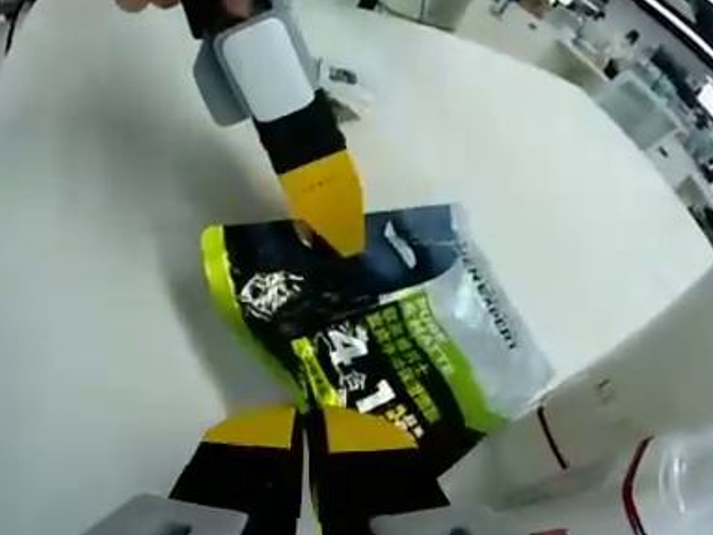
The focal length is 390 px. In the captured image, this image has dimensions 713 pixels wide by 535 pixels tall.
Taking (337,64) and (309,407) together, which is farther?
(337,64)

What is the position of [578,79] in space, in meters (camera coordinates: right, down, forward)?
(1.498, -1.160, 2.080)

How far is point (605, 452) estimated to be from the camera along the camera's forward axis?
3.93 inches

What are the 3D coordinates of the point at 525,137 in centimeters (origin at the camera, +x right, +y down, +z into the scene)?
(19.2, -13.8, 39.4)

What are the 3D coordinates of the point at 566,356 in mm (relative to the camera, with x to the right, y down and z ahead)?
(128, 56, 212)

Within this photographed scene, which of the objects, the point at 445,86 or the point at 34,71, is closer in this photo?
the point at 34,71

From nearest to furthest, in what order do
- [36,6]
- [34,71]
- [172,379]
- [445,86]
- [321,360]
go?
[172,379] < [321,360] < [34,71] < [36,6] < [445,86]

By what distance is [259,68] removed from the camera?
0.10 metres

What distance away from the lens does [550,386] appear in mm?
191

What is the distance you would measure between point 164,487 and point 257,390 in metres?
0.05

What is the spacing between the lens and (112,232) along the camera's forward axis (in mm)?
141

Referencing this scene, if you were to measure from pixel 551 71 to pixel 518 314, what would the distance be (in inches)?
101.21

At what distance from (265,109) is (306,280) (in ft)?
0.23

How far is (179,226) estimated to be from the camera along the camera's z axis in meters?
0.16

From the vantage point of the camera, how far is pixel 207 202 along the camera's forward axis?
17.1cm

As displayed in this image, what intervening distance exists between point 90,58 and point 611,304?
1.416 feet

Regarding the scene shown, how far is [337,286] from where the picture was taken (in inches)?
6.39

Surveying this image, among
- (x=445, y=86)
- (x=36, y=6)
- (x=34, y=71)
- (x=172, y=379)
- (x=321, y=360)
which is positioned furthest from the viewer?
(x=445, y=86)

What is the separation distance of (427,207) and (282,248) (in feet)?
0.30

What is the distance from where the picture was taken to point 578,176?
0.40 metres

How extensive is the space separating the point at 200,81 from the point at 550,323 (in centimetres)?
22.6

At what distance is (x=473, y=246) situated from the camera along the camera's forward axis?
222mm

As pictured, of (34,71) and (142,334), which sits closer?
(142,334)
